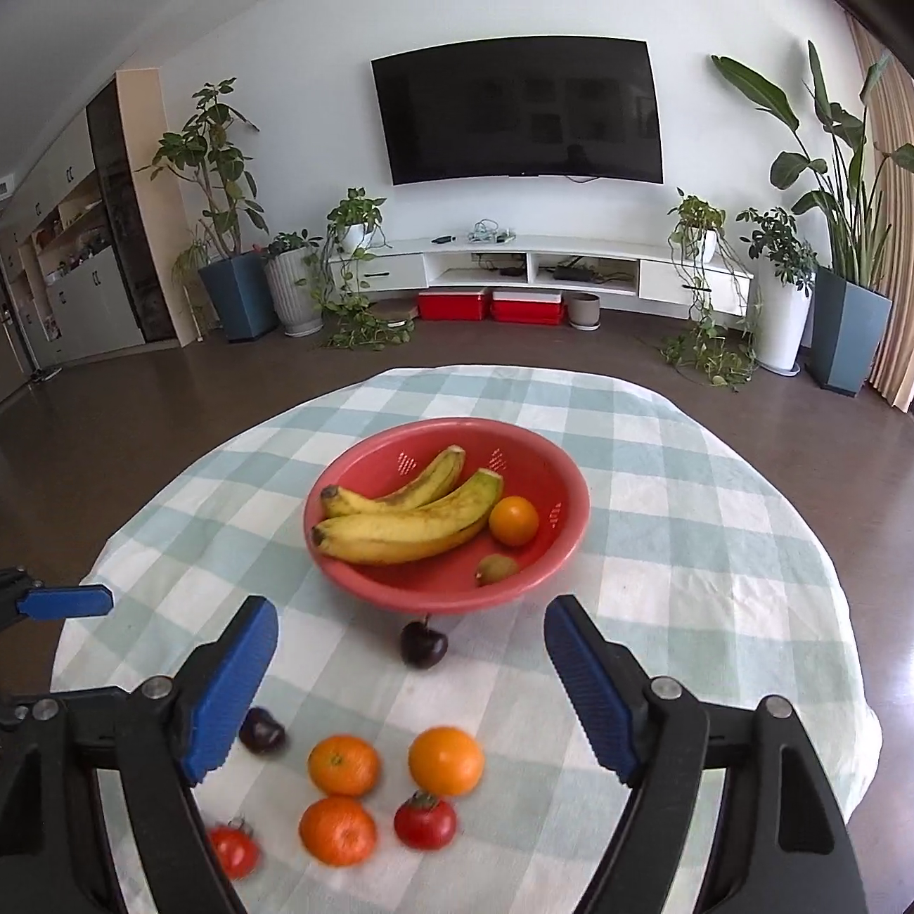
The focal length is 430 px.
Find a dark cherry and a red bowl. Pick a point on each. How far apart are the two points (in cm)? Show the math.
Dark cherry: pixel (424, 644), depth ≈ 24.2 cm
Red bowl: pixel (577, 507), depth ≈ 26.5 cm
Difference in the image plane ≈ 12.8 cm
Depth difference = 26.5 − 24.2 = 2.3 cm
Distance = √(difference in the image plane² + depth difference²) = √(12.8² + 2.3²) = 13.0 cm
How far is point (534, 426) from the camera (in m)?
0.44
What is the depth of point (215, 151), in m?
1.77
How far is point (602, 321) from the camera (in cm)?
192.5
